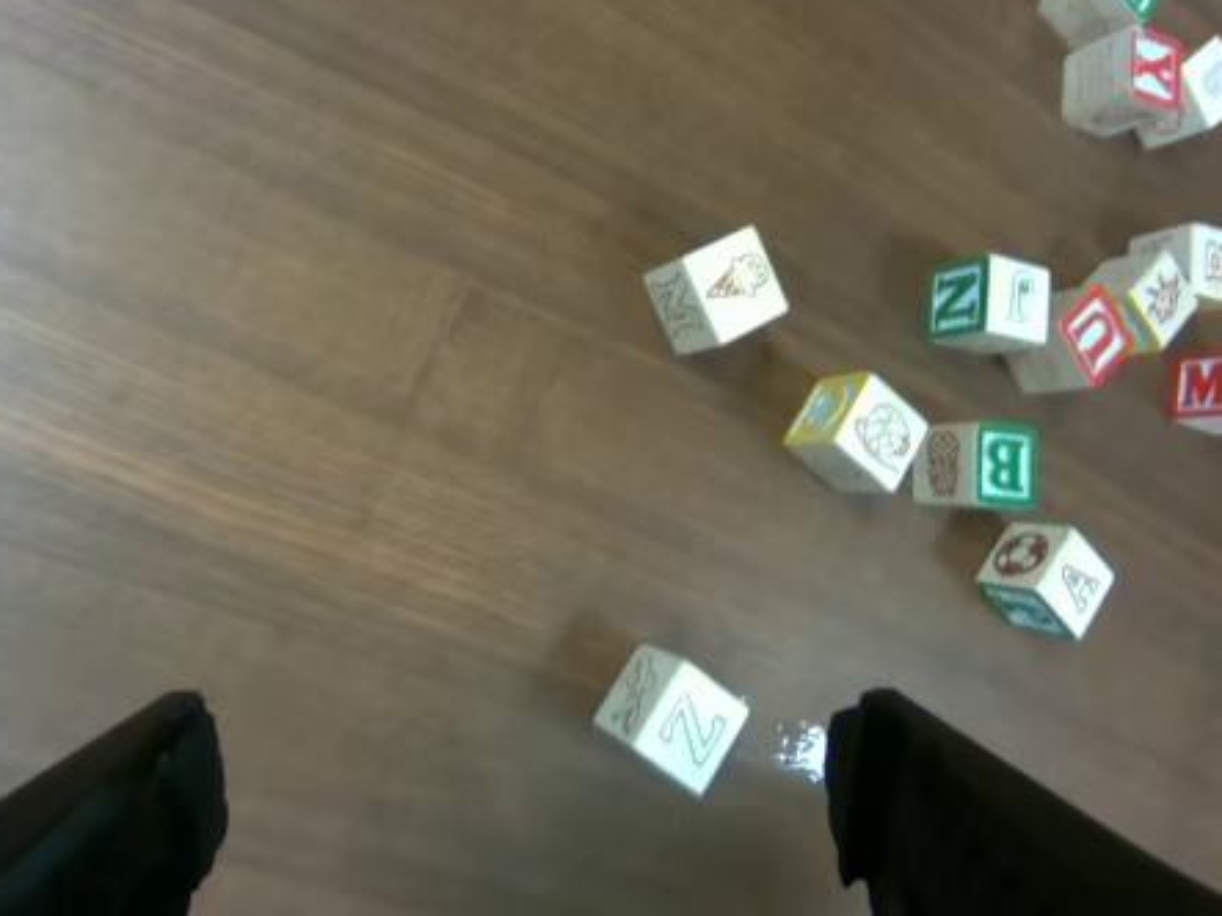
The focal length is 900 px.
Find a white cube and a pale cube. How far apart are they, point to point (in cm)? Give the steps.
White cube: pixel (668, 713), depth ~ 26.5 cm
Pale cube: pixel (1044, 580), depth ~ 32.1 cm
Gap across the image ~ 14.6 cm
Depth gap = 32.1 - 26.5 = 5.6 cm
Total distance = sqrt(gap across the image**2 + depth gap**2) = sqrt(14.6**2 + 5.6**2) = 15.6 cm
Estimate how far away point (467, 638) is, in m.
0.276
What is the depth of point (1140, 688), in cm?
37.6
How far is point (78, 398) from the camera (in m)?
0.243
